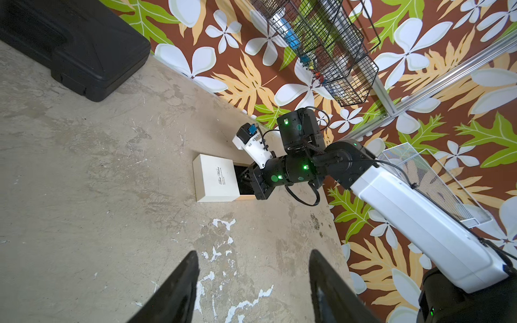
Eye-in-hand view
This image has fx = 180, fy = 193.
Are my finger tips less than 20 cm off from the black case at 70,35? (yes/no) no
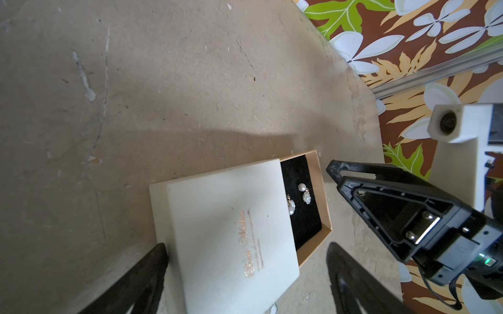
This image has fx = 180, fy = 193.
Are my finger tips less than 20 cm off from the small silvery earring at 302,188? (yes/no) yes
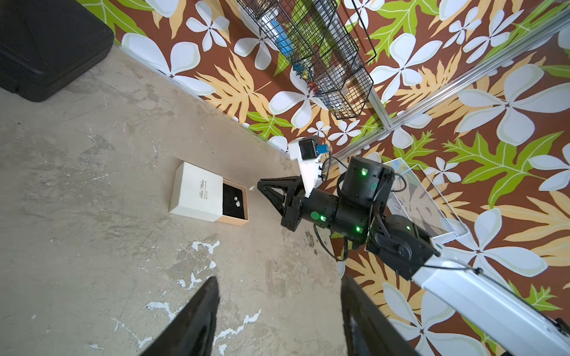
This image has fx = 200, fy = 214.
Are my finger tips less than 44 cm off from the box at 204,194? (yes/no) yes
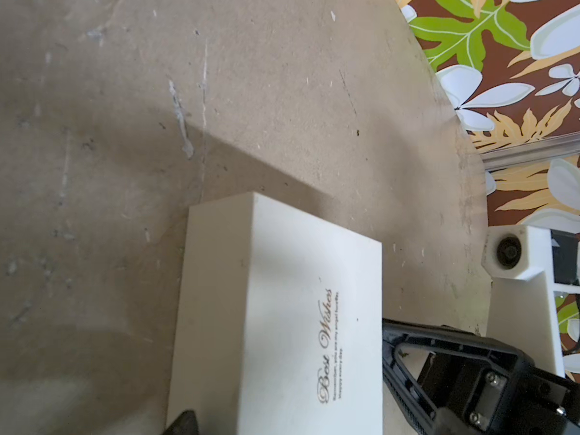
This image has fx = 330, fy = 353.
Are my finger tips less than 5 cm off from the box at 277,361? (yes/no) yes
